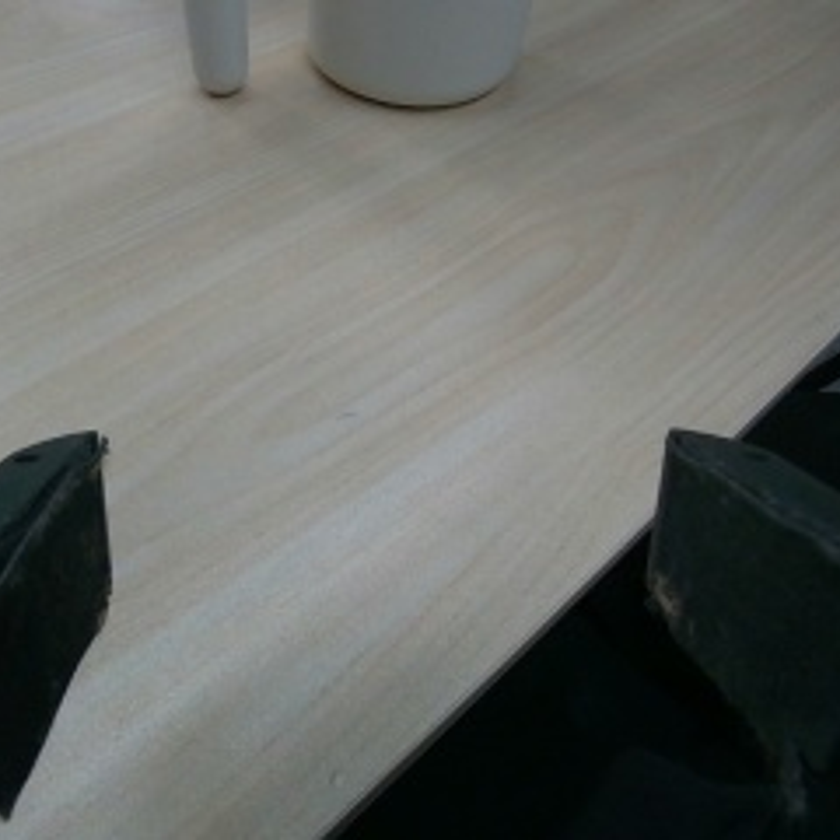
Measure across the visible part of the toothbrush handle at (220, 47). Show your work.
Actual size ≈ 1.7 cm
Endpoints: (190, 47), (246, 47)
Size in the image = 246 - 190 = 56 px
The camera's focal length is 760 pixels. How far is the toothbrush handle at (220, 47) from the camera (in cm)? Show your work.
Distance = focal length * actual size / size in the image = 760 * 1.7 / 56 = 23.1 cm
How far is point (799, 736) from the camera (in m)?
0.07
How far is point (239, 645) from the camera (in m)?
0.14
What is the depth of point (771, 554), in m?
0.08
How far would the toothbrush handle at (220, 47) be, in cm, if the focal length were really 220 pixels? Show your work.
Distance = focal length * actual size / size in the image = 220 * 1.7 / 56 = 6.7 cm
